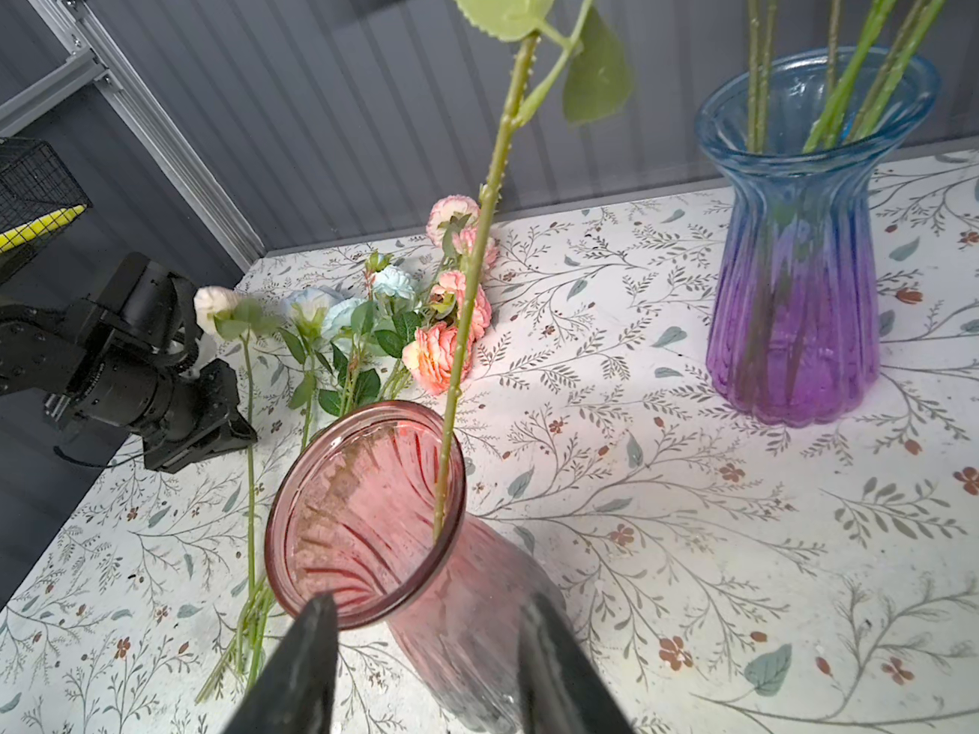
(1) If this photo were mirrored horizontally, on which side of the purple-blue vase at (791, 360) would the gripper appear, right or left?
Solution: Right
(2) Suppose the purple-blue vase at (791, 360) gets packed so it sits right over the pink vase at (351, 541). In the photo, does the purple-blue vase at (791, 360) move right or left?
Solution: Left
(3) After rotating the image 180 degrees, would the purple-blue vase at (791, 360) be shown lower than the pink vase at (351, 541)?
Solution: Yes
